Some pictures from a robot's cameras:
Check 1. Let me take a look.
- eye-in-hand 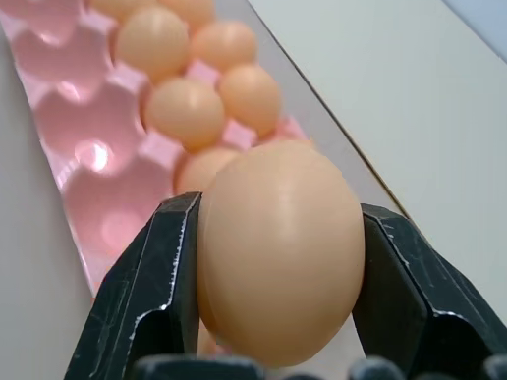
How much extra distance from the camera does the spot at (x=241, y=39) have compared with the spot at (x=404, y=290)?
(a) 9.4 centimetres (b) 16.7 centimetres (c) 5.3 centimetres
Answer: (b)
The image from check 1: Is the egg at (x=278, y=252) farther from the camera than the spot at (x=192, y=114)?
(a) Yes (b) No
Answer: (b)
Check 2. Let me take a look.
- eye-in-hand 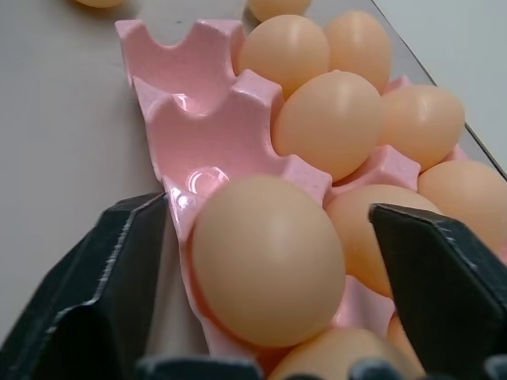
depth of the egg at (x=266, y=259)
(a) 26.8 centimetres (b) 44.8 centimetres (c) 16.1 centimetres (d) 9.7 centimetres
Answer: (d)
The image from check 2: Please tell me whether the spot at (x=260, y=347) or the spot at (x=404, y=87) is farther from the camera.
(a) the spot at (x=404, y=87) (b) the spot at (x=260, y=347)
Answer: (a)
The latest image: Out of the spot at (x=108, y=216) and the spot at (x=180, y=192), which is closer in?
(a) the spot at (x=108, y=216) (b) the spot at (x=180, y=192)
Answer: (a)
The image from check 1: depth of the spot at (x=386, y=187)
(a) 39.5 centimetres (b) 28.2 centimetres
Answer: (b)
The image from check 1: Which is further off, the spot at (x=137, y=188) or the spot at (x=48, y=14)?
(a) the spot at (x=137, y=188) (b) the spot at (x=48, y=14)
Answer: (b)
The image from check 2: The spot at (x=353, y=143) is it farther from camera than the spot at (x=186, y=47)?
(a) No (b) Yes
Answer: (a)
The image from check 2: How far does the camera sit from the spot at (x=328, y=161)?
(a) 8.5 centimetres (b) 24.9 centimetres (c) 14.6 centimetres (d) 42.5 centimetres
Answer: (c)
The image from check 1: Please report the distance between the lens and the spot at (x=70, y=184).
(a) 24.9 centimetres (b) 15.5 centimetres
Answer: (b)
